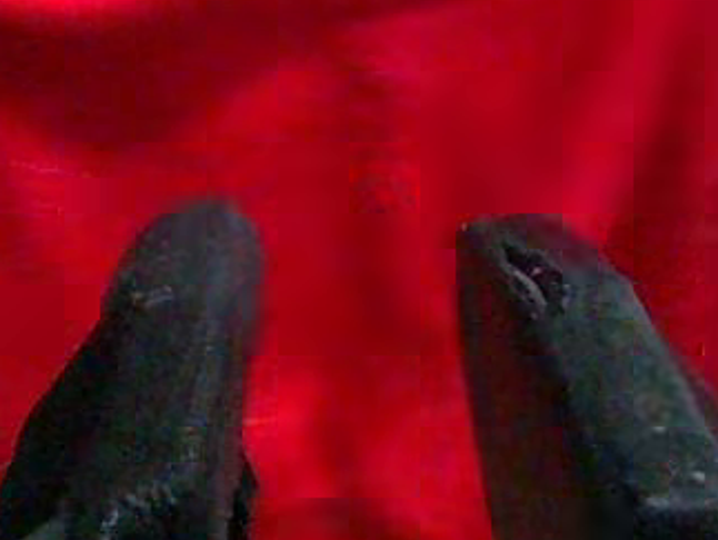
Prompt: Could you work out the distance between the spot at pixel <467, 330> and the spot at pixel <221, 212> (inches)?
Response: approximately 1.1 in

Prompt: How much distance separates the camera from the spot at pixel <467, 330> (inches)?
Response: approximately 3.7 in

Prompt: Relative to the camera, is the spot at pixel <221, 212> nearer than the spot at pixel <223, 525>?
Response: no

Prompt: Let me know the depth of the spot at pixel <183, 443>. Measure in inches.
Response: approximately 2.5 in

